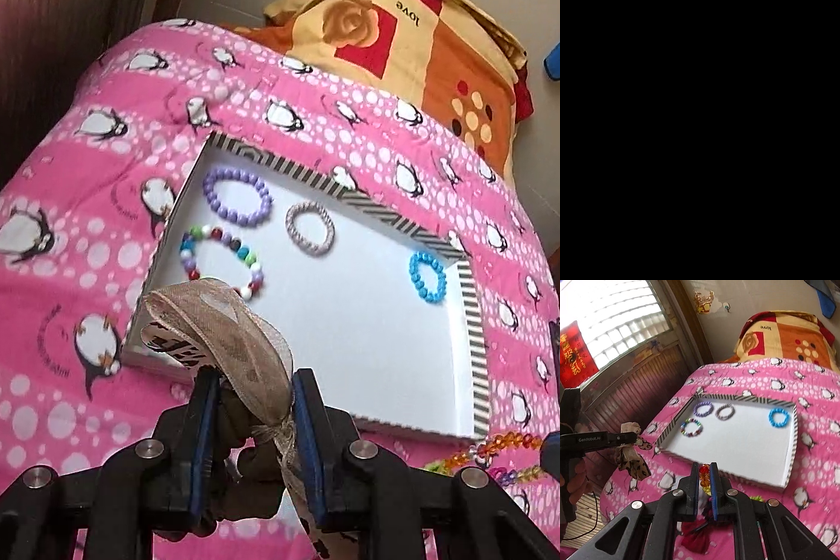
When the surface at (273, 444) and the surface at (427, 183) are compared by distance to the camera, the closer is the surface at (273, 444).
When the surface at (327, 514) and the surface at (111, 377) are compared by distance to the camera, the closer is the surface at (327, 514).
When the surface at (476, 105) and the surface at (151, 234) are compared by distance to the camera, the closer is the surface at (151, 234).
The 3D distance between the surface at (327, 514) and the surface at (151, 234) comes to 26.5 cm.
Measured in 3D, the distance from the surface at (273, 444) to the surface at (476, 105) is 73.9 cm.
